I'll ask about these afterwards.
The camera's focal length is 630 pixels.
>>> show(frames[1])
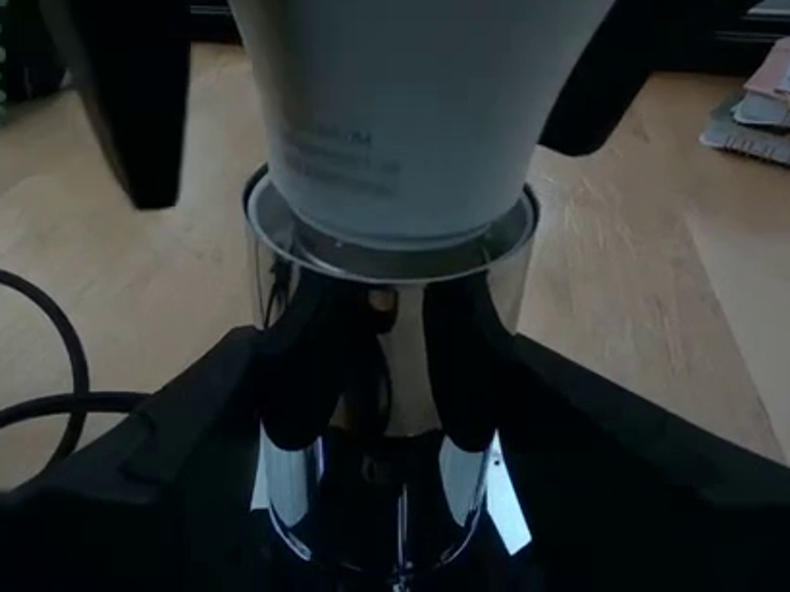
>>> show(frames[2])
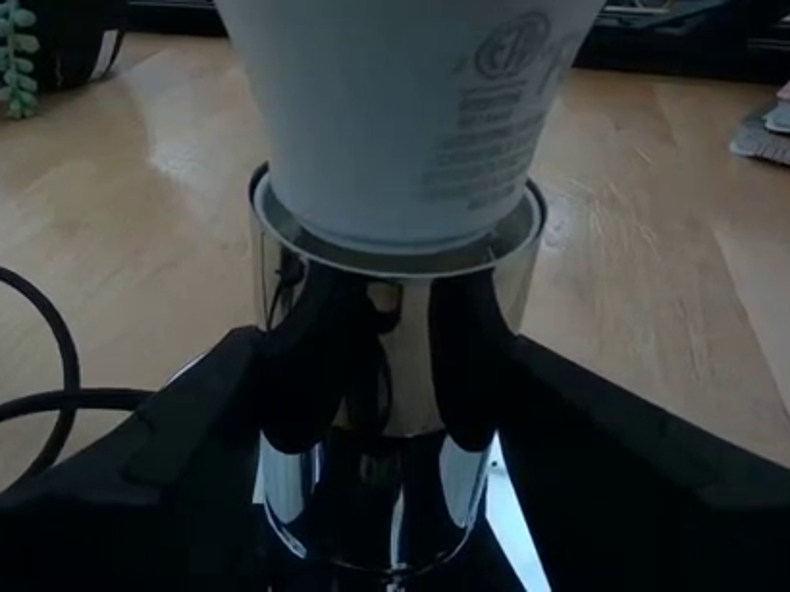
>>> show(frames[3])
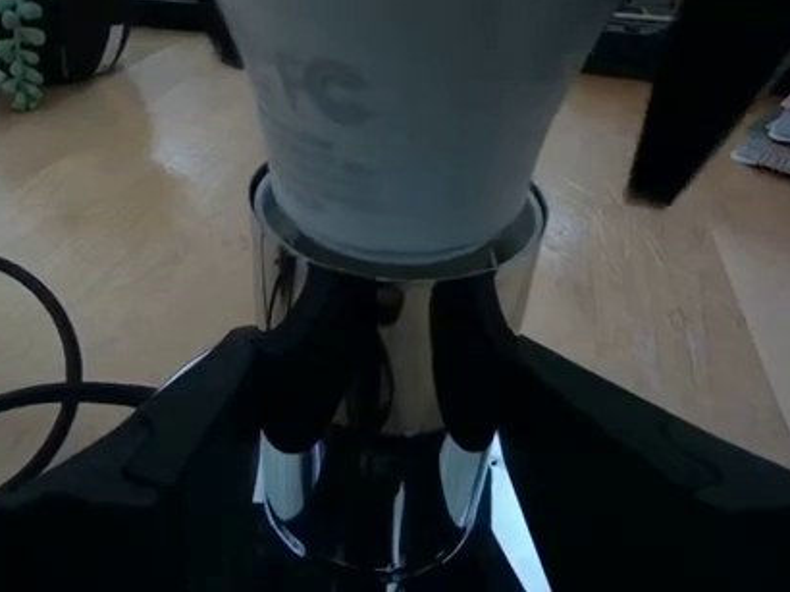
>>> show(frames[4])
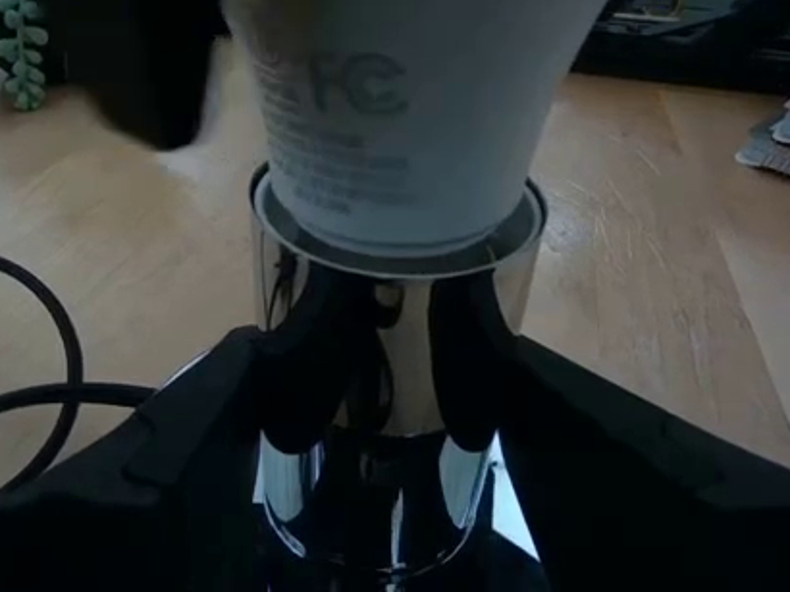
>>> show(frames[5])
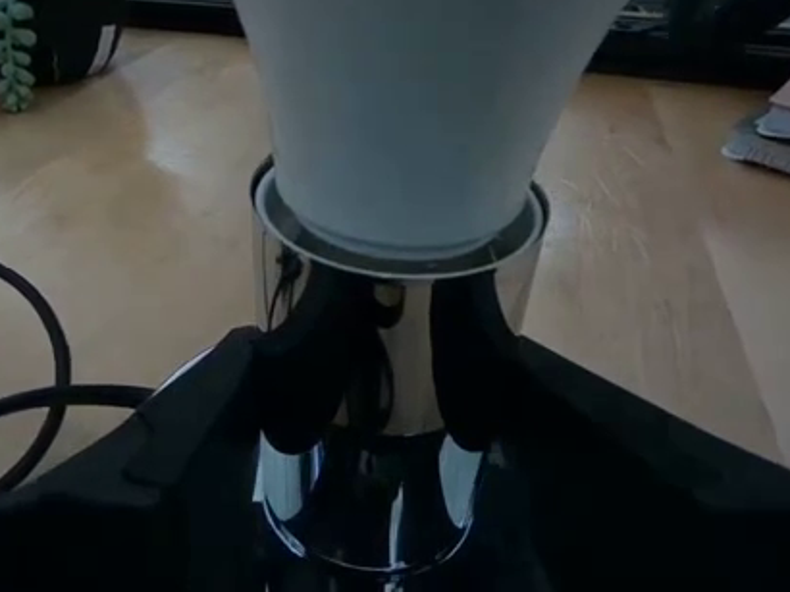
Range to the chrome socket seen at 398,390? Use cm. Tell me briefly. The depth of the chrome socket seen at 398,390 is 8.7 cm.
